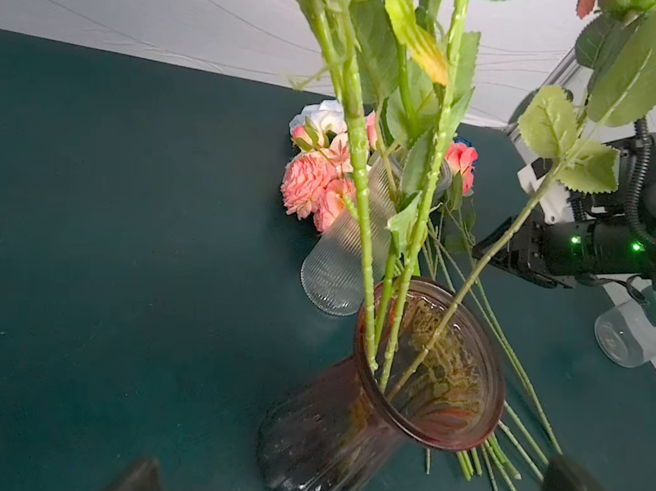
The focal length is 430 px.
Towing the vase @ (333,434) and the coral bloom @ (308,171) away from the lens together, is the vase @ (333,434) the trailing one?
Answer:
yes
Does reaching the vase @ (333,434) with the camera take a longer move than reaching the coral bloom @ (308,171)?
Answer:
no
